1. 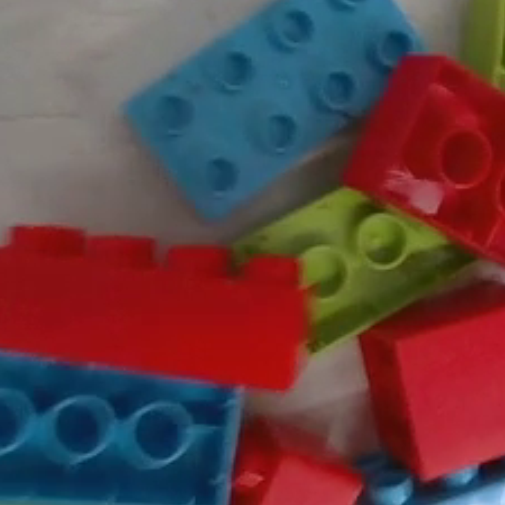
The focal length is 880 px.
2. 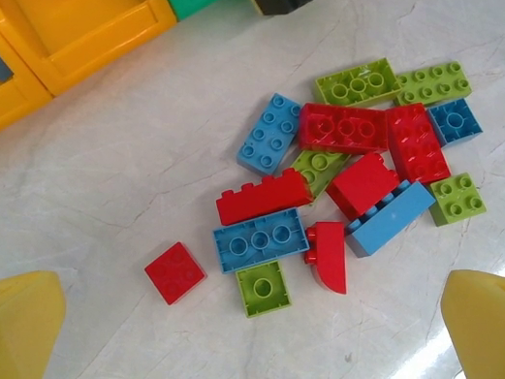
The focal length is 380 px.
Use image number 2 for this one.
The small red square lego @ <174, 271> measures 3.2 cm across.
